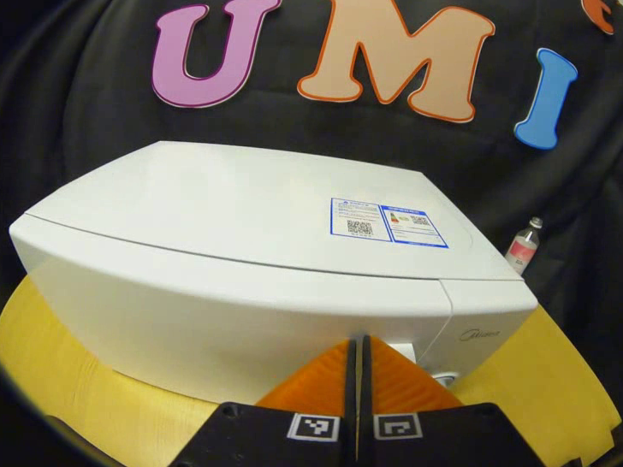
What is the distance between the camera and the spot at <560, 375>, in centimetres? around 24.9 cm
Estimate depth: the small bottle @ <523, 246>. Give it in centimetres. around 41.5 cm
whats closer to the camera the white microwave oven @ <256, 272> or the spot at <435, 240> the white microwave oven @ <256, 272>
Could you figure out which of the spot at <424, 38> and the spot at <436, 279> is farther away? the spot at <424, 38>
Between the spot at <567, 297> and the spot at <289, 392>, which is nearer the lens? the spot at <289, 392>
